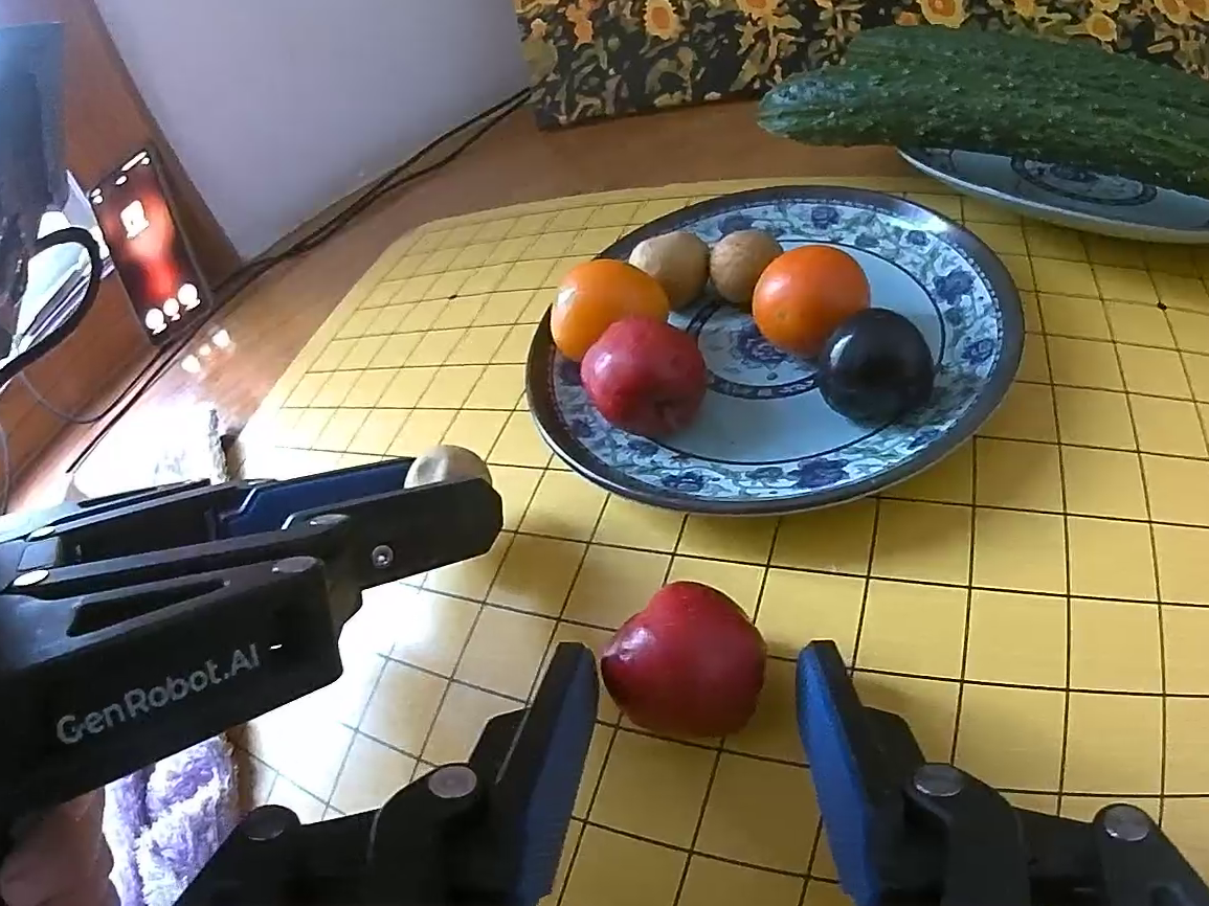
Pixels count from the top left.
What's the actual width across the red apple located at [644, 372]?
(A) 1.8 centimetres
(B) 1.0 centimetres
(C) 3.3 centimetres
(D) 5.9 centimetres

C

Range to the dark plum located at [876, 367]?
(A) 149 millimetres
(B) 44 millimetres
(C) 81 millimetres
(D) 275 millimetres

A

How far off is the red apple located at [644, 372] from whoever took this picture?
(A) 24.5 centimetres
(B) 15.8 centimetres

B

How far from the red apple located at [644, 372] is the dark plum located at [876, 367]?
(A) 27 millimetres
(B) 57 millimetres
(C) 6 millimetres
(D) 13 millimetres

B

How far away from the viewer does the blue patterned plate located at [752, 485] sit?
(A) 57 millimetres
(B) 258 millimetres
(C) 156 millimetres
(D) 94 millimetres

C

